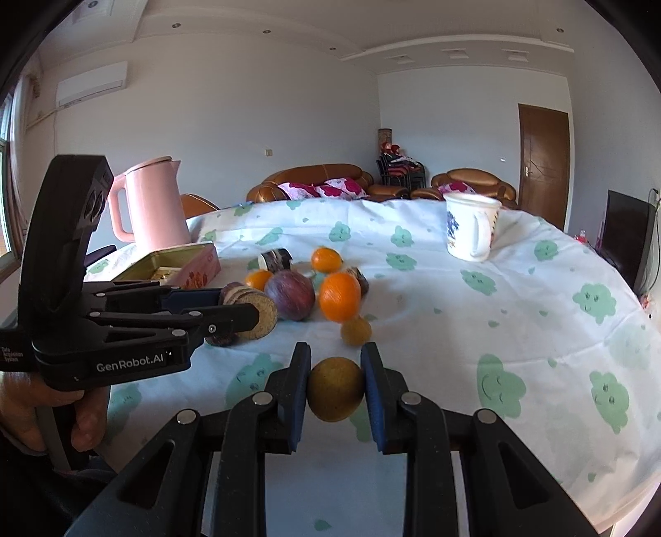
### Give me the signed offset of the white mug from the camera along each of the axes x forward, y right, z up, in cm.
32.3, 20.2, 10.4

